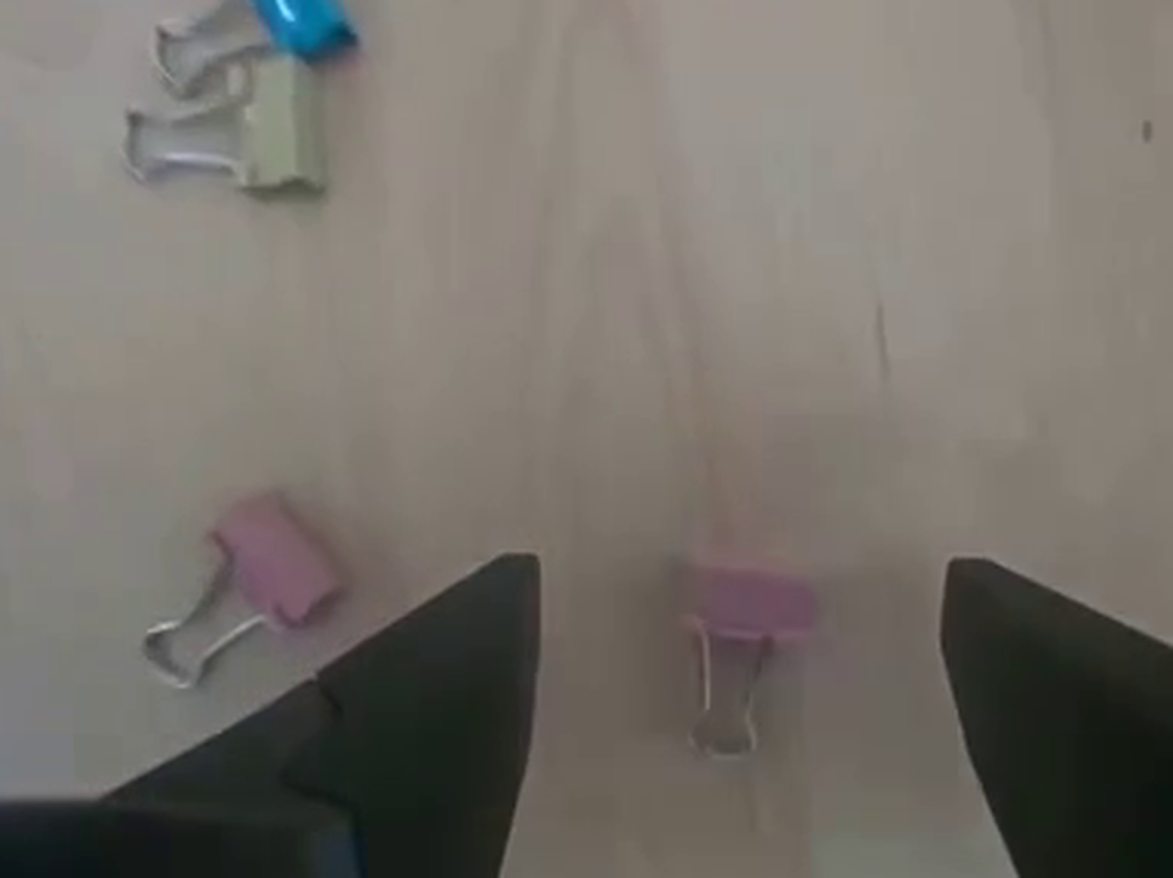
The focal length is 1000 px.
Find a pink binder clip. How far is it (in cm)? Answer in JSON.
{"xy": [277, 569], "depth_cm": 12.0}
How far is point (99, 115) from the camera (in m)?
0.121
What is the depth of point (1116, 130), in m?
0.120
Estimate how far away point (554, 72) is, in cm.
12.0
